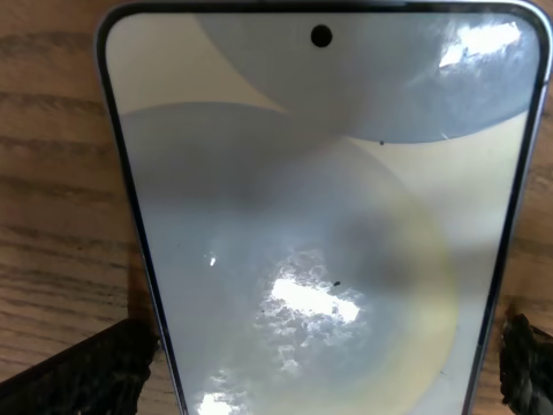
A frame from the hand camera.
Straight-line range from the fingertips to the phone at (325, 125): 0.06 m.
